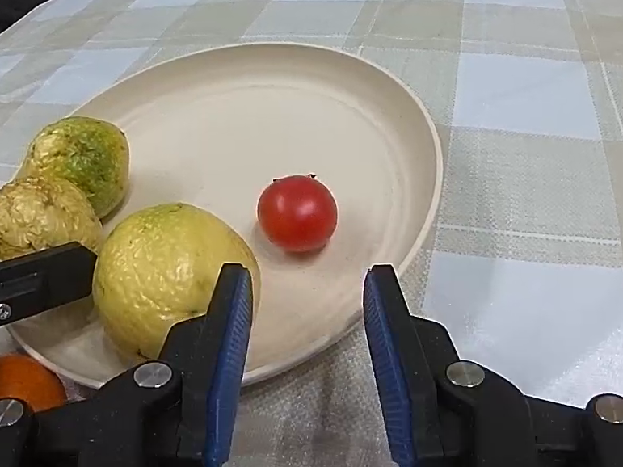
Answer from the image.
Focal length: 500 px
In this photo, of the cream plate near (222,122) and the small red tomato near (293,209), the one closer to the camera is the small red tomato.
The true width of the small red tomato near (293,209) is 1.1 inches.
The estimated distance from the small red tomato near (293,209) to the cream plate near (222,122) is 3.7 inches.
